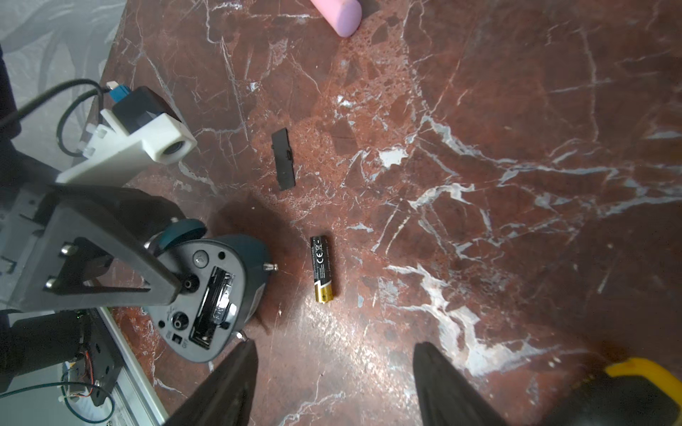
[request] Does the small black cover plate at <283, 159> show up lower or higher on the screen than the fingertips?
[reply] Higher.
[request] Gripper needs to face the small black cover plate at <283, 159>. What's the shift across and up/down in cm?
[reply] Left by 5 cm, up by 3 cm.
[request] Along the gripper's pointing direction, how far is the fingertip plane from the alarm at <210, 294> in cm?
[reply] 7 cm.
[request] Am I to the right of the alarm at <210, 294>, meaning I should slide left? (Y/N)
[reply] Y.
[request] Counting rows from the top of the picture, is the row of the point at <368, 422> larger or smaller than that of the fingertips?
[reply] Larger.
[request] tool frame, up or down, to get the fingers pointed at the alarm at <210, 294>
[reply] Down.
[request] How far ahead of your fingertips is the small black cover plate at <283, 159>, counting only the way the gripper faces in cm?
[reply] 16 cm.
